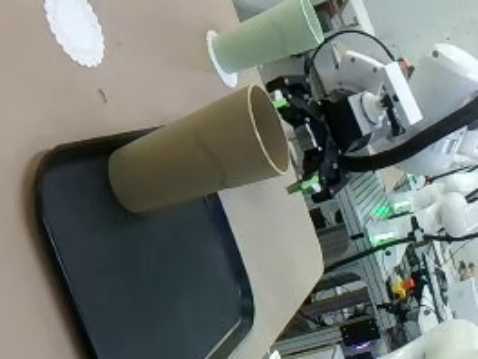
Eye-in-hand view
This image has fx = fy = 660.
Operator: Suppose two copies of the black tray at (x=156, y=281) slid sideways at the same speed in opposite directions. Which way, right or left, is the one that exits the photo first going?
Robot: left
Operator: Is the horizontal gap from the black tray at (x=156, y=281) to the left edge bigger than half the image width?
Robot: no
